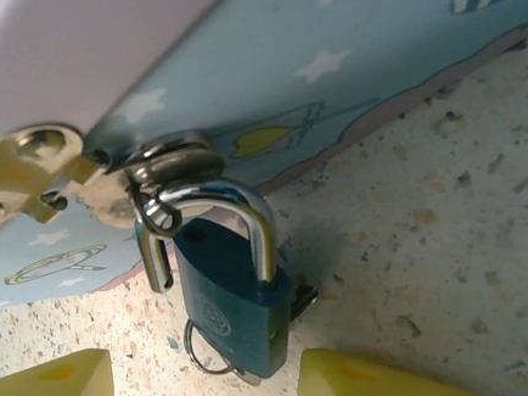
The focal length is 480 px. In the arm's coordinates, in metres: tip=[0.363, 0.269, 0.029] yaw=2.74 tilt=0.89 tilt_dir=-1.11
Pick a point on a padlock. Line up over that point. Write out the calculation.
Padlock: at (228, 295)
Spot straight below the gripper: (265, 354)
Gap right in the image ≈ 0.013 m, after correcting for the viewing angle (in raw pixels, the point is left of the landing spot)
Gap up in the image ≈ 0.018 m
Image right, in the arm's axes = (cos(yaw), sin(yaw)) = (cos(2.74), sin(2.74)) = (-0.920, 0.391)
Image up, in the arm's axes = (-sin(yaw), cos(yaw)) = (-0.391, -0.920)
Move = gap right · image right + gap up · image up = 0.013 · (-0.920, 0.391) + 0.018 · (-0.391, -0.920) = (-0.019, -0.011) m
Goal = tip + move = (0.363, 0.269) + (-0.019, -0.011) = (0.344, 0.258) m
Length of the move = √((-0.019)² + (-0.011)²) = 0.022 m
Lined up to begin with (within 0.02 m)? 0.022 ≥ 0.02, so no
